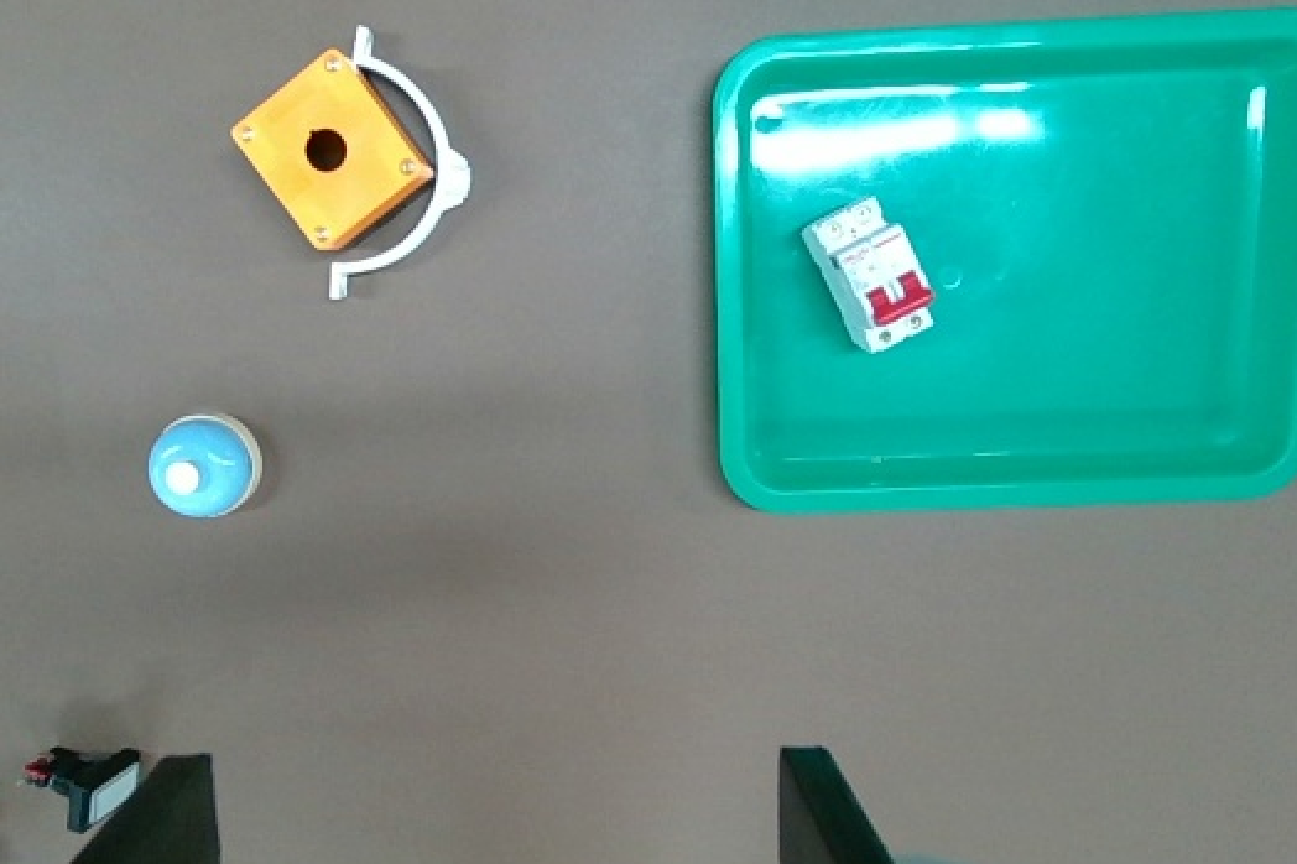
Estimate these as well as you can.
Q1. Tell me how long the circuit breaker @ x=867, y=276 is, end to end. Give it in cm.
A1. roughly 8 cm

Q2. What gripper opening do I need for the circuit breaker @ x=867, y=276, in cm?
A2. roughly 5 cm

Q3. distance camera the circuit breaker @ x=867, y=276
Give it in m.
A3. roughly 0.49 m

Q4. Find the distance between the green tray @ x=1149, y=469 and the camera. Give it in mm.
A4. roughly 545 mm

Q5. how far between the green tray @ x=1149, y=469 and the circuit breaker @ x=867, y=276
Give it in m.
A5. roughly 0.22 m

